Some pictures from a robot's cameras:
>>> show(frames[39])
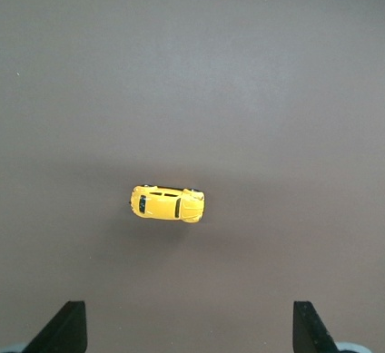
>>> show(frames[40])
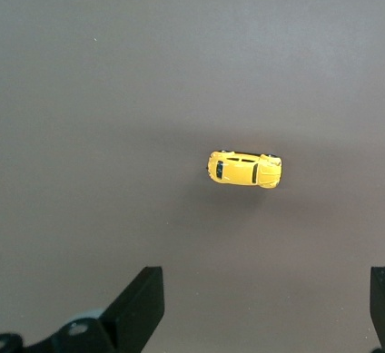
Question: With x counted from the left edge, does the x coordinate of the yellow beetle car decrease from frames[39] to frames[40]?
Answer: no

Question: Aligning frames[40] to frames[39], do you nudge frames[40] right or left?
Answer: left

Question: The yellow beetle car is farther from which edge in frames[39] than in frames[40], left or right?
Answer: right

